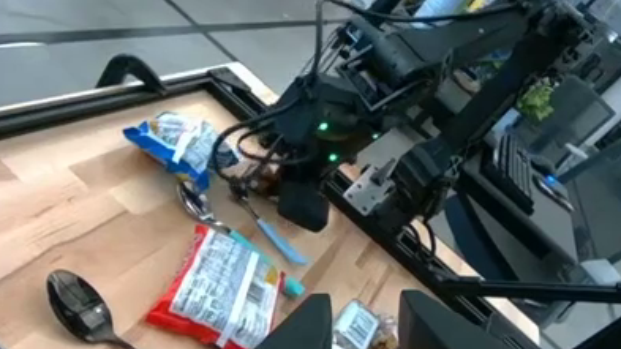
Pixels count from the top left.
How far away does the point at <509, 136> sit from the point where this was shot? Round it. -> Maybe 64 inches.
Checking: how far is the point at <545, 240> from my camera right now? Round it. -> It's about 46 inches away.
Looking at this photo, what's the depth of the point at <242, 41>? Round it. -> Approximately 143 inches.
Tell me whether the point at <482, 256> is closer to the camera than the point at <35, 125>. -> No.
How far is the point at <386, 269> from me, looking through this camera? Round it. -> 30 inches, roughly.
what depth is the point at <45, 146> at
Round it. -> About 21 inches from the camera.
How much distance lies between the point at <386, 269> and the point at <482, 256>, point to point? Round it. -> Straight line: 50 inches.
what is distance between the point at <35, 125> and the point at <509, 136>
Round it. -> Looks like 55 inches.
